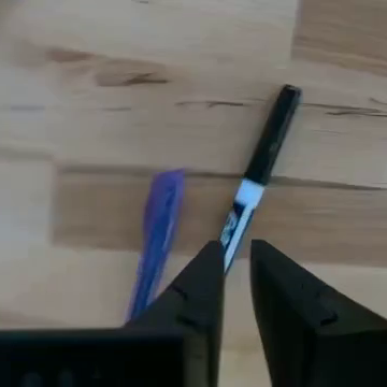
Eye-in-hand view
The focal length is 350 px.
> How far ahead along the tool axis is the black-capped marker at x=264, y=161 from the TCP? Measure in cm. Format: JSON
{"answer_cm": 6.2}
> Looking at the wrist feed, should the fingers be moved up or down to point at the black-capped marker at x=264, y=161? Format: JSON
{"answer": "up"}
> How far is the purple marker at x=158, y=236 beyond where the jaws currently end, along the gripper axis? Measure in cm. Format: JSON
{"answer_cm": 5.3}
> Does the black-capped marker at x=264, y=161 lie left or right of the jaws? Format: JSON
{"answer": "right"}
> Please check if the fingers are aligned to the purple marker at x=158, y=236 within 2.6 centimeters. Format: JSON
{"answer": false}
